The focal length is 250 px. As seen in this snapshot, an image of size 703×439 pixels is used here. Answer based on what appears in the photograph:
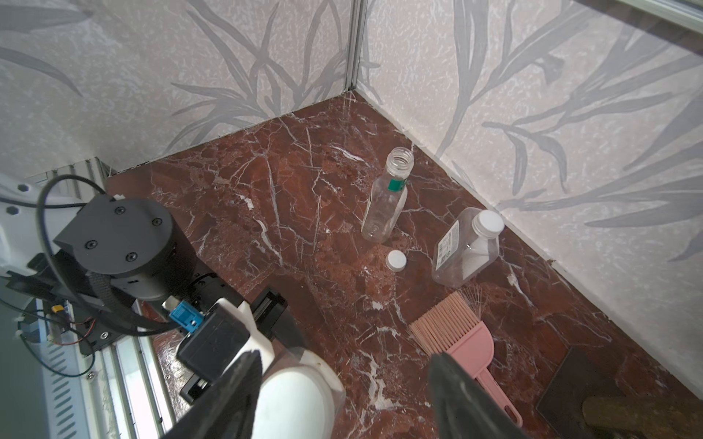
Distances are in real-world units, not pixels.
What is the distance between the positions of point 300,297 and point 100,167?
55.4 centimetres

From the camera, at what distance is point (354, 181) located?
1.993 ft

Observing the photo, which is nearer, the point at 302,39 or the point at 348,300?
the point at 348,300

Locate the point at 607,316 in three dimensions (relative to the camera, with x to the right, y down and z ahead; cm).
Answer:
(52.6, 17.7, 49.1)

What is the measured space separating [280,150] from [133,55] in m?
0.327

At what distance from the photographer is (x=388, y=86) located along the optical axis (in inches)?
29.16

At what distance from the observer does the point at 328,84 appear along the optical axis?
2.674 feet

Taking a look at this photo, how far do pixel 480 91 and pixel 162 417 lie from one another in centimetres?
79.2

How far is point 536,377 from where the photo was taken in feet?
1.385

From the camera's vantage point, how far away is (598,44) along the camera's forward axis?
0.380 meters

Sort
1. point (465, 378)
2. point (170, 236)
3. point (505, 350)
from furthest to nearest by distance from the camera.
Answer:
1. point (505, 350)
2. point (170, 236)
3. point (465, 378)

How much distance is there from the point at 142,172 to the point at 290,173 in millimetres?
333

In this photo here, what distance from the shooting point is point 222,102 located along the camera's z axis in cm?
65.7

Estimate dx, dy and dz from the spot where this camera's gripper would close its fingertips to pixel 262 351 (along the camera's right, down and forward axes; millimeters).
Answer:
(-57, 34, 78)

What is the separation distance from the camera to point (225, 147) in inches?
24.63

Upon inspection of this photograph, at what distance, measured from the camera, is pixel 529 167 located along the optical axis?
53.0cm

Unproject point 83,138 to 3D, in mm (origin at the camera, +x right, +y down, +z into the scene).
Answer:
(-567, -170, 538)

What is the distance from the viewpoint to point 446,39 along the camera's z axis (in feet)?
1.816

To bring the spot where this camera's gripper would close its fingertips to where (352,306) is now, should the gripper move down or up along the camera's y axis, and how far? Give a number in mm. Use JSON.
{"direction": "down", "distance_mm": 94}

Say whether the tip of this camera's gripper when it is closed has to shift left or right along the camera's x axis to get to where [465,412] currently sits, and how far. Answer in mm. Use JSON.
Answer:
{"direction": "right", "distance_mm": 33}

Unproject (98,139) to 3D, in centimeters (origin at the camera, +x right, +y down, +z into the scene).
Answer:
(-55.1, -17.3, 55.4)

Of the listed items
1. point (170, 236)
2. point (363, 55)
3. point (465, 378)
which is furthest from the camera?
point (363, 55)

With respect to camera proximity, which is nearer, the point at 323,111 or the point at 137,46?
the point at 137,46

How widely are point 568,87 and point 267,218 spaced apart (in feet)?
1.978

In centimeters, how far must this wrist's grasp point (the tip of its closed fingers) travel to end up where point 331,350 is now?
35.2

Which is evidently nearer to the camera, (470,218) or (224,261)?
(470,218)

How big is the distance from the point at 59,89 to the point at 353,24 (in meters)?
0.683
